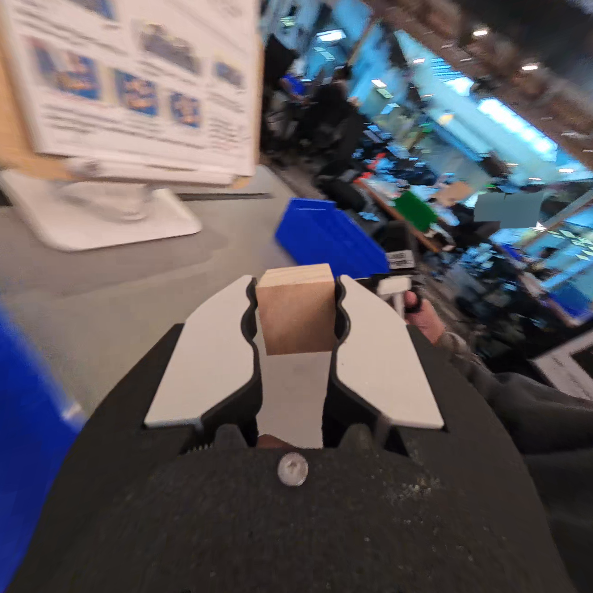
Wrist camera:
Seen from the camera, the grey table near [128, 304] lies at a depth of 31 cm.
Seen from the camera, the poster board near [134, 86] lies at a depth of 26 cm.
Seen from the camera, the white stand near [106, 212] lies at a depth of 38 cm.
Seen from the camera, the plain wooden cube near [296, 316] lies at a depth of 12 cm.
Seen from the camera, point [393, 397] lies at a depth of 7 cm.
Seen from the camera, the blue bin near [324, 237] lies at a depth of 52 cm.
